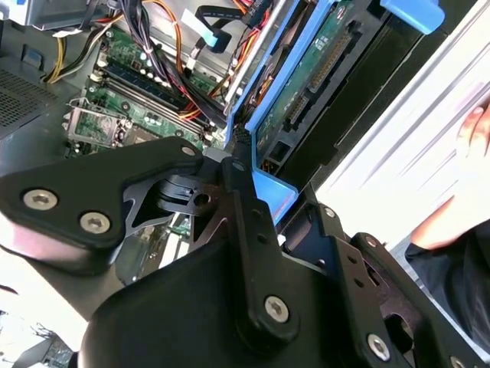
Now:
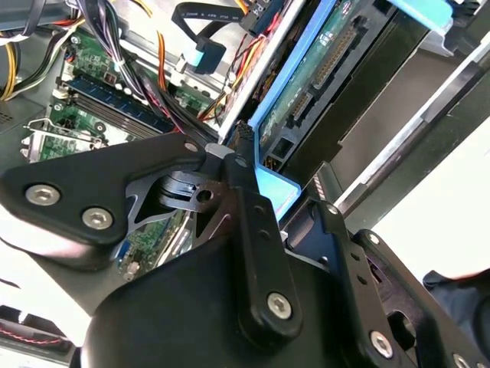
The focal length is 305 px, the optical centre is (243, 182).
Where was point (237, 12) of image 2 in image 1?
[238, 12]
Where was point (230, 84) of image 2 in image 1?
[232, 68]
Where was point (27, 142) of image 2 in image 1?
[68, 117]
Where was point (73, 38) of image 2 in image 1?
[107, 33]
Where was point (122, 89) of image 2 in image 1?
[145, 74]
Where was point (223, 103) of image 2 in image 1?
[226, 85]
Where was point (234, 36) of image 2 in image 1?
[237, 31]
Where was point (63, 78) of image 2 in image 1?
[100, 64]
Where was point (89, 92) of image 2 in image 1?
[120, 75]
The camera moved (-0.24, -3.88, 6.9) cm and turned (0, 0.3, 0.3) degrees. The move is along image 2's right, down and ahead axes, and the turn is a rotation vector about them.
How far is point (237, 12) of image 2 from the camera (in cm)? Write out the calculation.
Match in image 1: (238, 12)
Lens distortion: small
With the camera's turn undone = (238, 12) rotated by (0, -0.3, -0.3) degrees = (236, 12)
Disparity in x = 236 - 237 = -1 px, too small to triangulate
Depth by eye ≈ 17.8 cm
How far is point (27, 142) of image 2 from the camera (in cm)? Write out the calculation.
Match in image 1: (68, 117)
Lens distortion: small
With the camera's turn undone = (68, 117) rotated by (0, -0.3, -0.3) degrees = (66, 118)
Disparity in x = 66 - 27 = 39 px
Pixels from centre = 66 - 243 = -177 px
Depth = (focal length · move right - pixels from centre · move ahead) / disparity = (305 · (-0.24) - (-177) · 6.9) / 39 = (-73.2 - (-1221.3)) / 39 = 1148.1 / 39 = 29.4 cm
